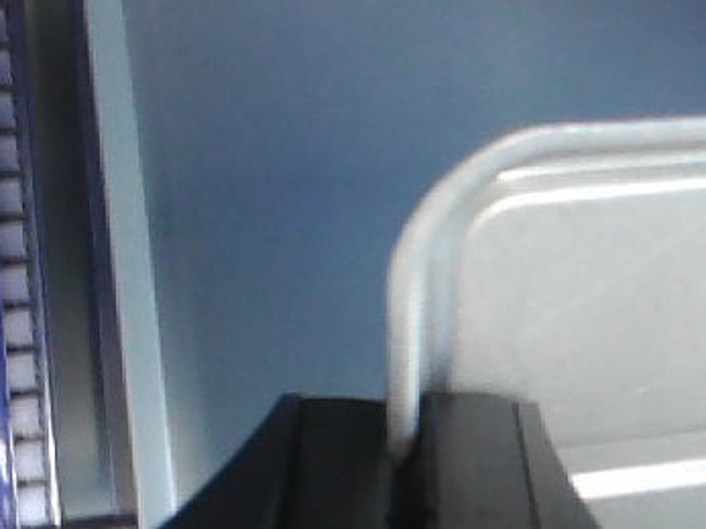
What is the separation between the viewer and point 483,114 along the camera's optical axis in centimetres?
33.5

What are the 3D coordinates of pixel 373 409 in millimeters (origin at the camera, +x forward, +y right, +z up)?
(114, 2, -16)

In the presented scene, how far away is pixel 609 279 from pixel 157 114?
0.674 ft

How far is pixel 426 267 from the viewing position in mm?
129

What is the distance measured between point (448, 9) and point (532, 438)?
25.2cm

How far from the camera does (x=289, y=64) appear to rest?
33.0cm

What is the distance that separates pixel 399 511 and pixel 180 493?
216 millimetres

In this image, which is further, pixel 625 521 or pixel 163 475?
pixel 163 475

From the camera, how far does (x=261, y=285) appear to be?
319 millimetres

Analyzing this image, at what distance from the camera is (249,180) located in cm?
32.3

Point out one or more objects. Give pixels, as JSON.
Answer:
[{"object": "roller rail", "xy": [9, 216]}]

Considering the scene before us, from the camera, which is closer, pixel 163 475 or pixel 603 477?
pixel 603 477

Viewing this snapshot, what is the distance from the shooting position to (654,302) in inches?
5.92

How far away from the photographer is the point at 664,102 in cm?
34.2

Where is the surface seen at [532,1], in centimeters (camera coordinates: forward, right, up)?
(34.1, 6.1, 9.0)

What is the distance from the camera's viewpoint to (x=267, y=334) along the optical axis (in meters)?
0.318

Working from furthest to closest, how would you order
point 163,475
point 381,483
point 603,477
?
1. point 163,475
2. point 603,477
3. point 381,483

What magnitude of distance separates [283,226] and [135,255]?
0.154ft
